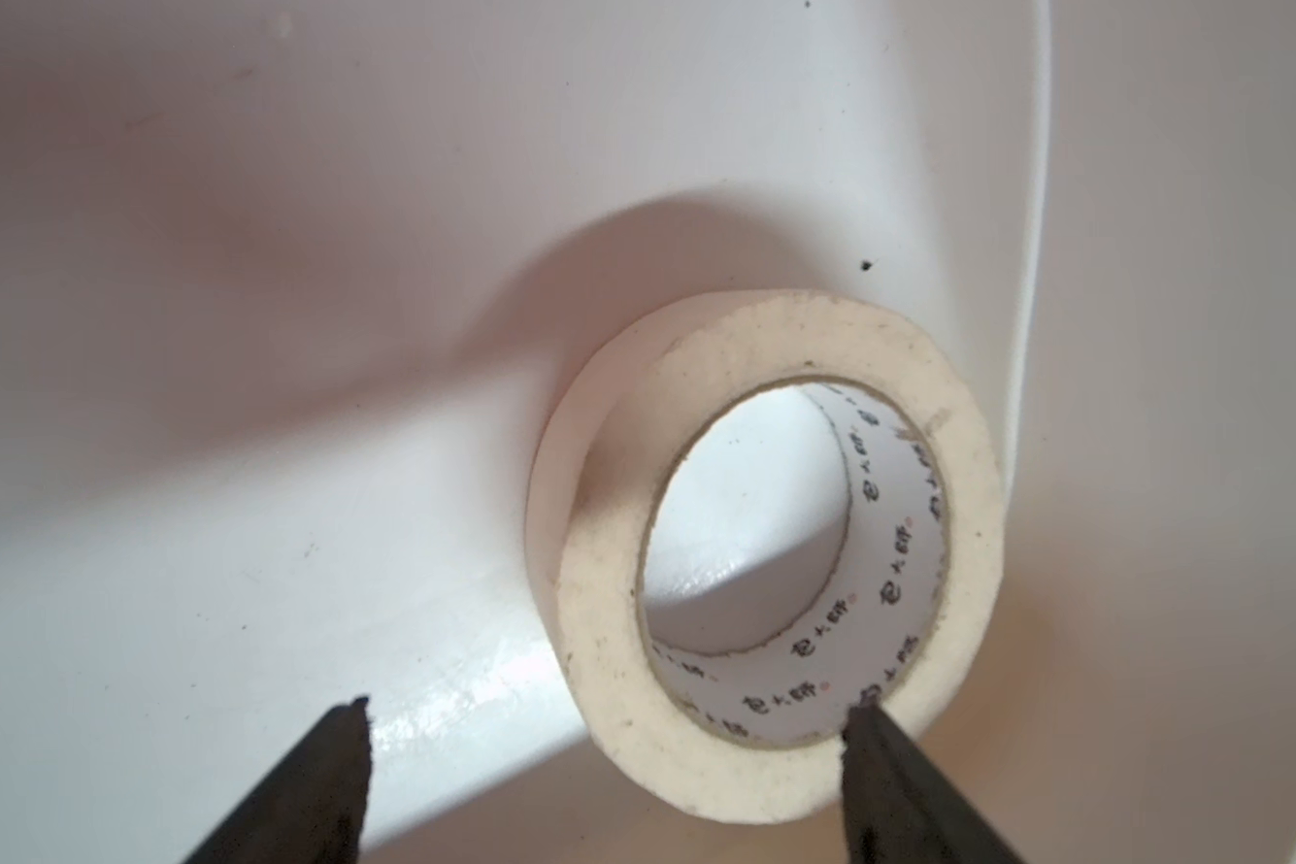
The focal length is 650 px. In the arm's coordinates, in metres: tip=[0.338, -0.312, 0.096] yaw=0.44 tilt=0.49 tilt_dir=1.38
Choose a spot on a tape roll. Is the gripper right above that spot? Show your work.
Tape roll: pixel (718, 730)
Spot straight below the gripper: (531, 604)
Offset right in the picture ≈ 0.040 m
Offset up in the picture ≈ -0.029 m
Picture right, in the arm's axes = (cos(yaw), sin(yaw)) = (cos(0.44), sin(0.44)) = (0.905, 0.426)
Picture up, in the arm's axes = (-sin(yaw), cos(yaw)) = (-0.426, 0.905)
Move = offset right × picture right + offset up × picture up = 0.040 × (0.905, 0.426) + (-0.029) × (-0.426, 0.905) = (0.049, -0.009) m
New position = tip + move = (0.338, -0.312) + (0.049, -0.009) = (0.387, -0.321) m
Length of the move = √(0.049² + (-0.009)²) = 0.050 m
Lined up (within 0.02 m)? 0.050 ≥ 0.02, so no
